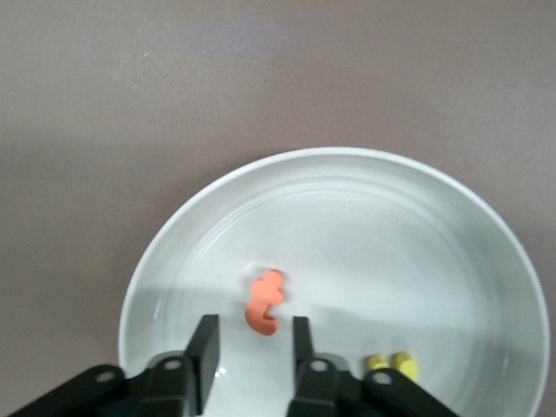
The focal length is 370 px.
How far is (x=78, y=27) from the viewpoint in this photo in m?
0.172

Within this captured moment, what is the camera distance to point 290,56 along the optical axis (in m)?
0.170

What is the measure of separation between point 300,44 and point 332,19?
0.73 inches

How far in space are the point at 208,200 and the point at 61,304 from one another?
107 millimetres

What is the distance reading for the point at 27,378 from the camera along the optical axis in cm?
20.4

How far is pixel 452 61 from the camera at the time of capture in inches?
6.61

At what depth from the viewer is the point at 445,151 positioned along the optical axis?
0.175m

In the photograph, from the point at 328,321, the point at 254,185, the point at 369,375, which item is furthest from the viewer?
the point at 328,321

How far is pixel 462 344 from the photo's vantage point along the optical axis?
0.597 feet

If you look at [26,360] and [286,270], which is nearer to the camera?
[286,270]

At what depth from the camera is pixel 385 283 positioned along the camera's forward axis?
0.181 metres

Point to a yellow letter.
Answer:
(409, 367)

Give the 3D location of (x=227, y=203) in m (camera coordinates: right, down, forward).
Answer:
(-0.023, -0.002, 0.167)

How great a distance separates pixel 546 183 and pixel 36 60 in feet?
0.835

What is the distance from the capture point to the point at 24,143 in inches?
7.16

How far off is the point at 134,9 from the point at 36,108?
68 millimetres

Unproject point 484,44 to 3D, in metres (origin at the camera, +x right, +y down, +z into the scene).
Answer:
(0.096, -0.076, 0.166)

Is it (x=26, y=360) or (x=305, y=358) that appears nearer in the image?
(x=305, y=358)

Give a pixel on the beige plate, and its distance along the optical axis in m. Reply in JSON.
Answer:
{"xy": [448, 194], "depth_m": 0.159}
